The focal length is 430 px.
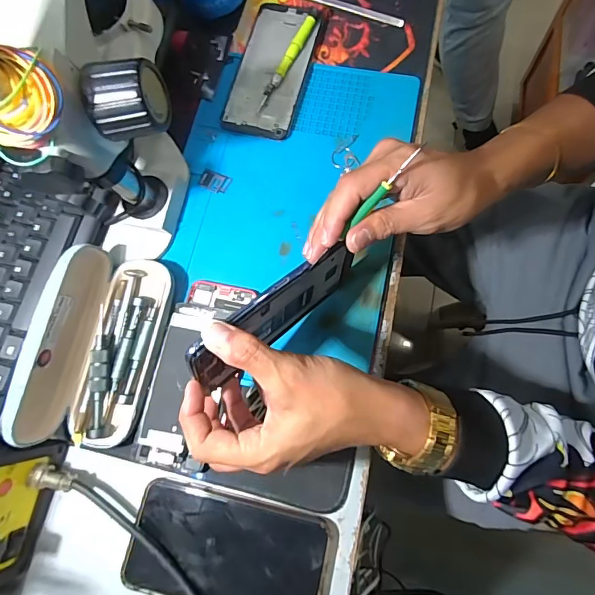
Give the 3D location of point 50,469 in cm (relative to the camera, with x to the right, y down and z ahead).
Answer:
(-19.8, 13.5, 40.0)

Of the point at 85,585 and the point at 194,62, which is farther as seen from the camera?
the point at 194,62

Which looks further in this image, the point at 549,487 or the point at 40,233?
the point at 40,233

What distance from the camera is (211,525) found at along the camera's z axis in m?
0.382

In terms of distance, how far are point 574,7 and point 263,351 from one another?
977 mm

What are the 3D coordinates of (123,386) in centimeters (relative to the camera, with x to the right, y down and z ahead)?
(-14.6, 7.2, 40.3)

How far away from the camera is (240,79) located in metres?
0.441

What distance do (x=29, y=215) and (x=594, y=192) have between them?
59.2 cm

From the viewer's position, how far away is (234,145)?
1.446 ft

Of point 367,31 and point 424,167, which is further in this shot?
point 367,31

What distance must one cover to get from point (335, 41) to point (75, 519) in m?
0.528

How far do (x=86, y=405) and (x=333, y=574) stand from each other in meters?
0.246

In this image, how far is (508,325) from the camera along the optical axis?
18.56 inches

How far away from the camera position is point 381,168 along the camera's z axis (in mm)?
262

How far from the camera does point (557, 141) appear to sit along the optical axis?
31.1 centimetres

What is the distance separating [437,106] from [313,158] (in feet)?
3.072

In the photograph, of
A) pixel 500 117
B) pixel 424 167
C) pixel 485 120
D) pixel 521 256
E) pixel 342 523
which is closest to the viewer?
pixel 424 167

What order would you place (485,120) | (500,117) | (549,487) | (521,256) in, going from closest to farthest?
(549,487) → (521,256) → (485,120) → (500,117)

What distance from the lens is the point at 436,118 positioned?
115.9cm

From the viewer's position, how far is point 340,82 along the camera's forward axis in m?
0.434

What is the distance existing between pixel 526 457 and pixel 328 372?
0.156 meters

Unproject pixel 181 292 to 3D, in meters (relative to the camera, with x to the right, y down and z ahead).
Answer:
(-0.105, -0.009, 0.419)

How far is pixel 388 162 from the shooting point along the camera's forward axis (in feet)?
0.868
